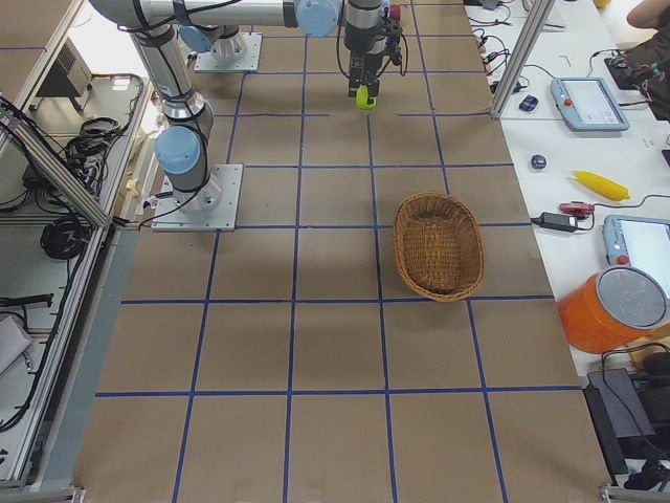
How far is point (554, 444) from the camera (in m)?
0.89
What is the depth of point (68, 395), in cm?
170.7
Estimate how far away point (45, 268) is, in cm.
185.9
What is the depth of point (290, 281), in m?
1.09
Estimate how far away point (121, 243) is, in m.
2.09
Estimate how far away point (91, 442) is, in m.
0.89
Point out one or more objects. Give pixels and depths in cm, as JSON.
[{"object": "orange cylinder container", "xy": [610, 310], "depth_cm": 90.8}, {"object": "yellow toy corn", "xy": [600, 184], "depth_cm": 130.4}, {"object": "black power adapter", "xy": [548, 220], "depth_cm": 125.7}, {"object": "wicker basket", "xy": [439, 240], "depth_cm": 113.6}, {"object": "aluminium frame post", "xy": [533, 22], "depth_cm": 110.5}, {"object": "dark round puck", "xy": [537, 161], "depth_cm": 138.7}]
